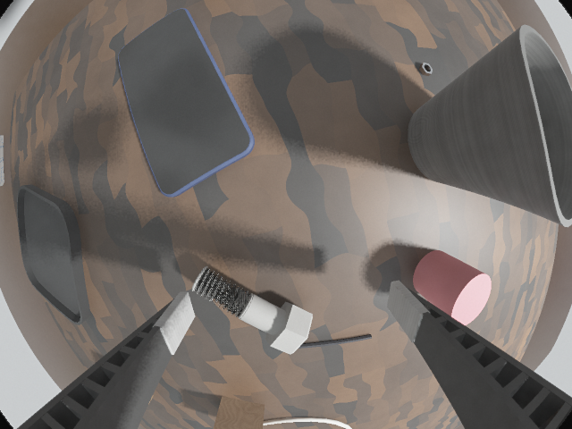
**Question:** Report the point-to-point distance between the phone at x=181, y=105 and the nut at x=427, y=68. (Unit: centimeters) A rough figure will do.
**Answer:** ~18 centimeters.

**Question:** depth of the block at x=239, y=415
(Unit: centimeters) A rough figure will do.
**Answer:** ~15 centimeters.

**Question:** More than 8 centimeters between the camera and the surface at x=104, y=328? Reply YES or NO.
**Answer:** YES.

**Question:** Of the tray at x=53, y=251 and the phone at x=181, y=105, which sits deeper in the scene?
**Answer:** The tray.

